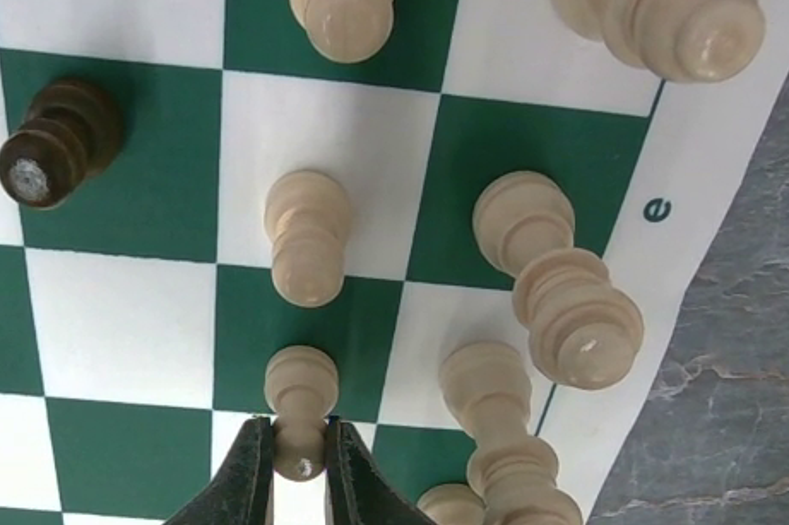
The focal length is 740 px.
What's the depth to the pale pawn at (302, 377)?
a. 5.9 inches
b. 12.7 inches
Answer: a.
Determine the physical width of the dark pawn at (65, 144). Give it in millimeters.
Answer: 13 millimeters
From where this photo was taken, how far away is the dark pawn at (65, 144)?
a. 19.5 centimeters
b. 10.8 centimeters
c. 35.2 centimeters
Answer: b.
